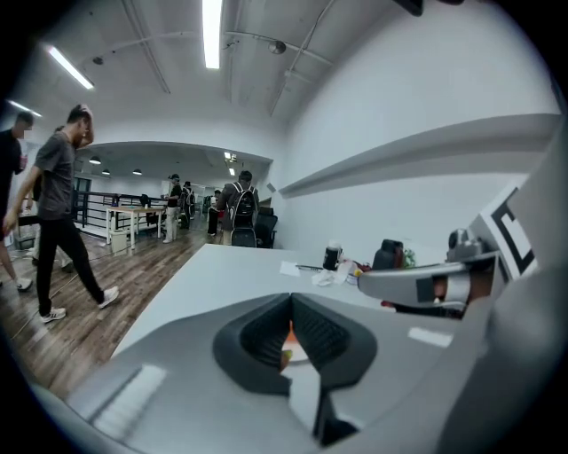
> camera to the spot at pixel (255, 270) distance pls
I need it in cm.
53.5 centimeters
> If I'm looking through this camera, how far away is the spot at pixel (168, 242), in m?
2.508 meters
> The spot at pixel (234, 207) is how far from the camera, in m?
1.398 meters
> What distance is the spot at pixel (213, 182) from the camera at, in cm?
413.4 centimeters
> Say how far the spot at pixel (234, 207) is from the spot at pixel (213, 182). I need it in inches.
141.4 inches
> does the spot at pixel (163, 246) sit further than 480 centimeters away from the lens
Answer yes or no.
no
